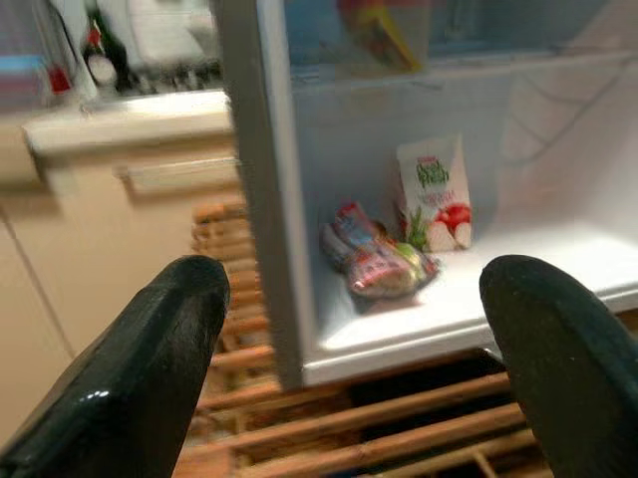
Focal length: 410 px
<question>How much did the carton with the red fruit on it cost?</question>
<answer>The photo can't show what the carton cost.</answer>
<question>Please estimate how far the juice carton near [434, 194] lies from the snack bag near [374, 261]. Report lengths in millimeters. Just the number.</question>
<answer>107</answer>
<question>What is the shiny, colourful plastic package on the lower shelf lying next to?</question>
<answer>It is lying next to a white carton with red fruit pictured on it.</answer>
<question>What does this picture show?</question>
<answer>Two dark gripper fingers point toward a white shelf unit holding a carton and colourful packages, with a slatted wooden structure below and a blurry kitchen counter on the left.</answer>
